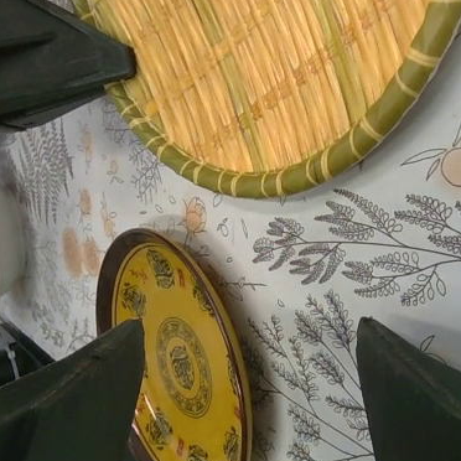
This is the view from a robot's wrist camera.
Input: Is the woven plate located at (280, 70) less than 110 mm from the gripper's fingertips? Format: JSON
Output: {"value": true}
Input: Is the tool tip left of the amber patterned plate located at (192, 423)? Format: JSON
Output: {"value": false}
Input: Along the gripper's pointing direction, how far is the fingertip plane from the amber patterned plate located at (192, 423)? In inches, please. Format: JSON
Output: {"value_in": 0.9}
